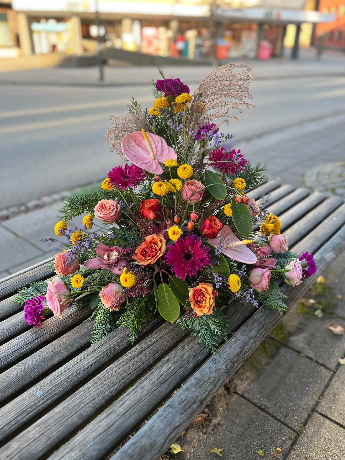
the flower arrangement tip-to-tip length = 0.7 m
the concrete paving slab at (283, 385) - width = 0.3 m
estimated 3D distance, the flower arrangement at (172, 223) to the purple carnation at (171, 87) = 0.3 m
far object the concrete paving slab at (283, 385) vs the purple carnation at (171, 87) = the concrete paving slab
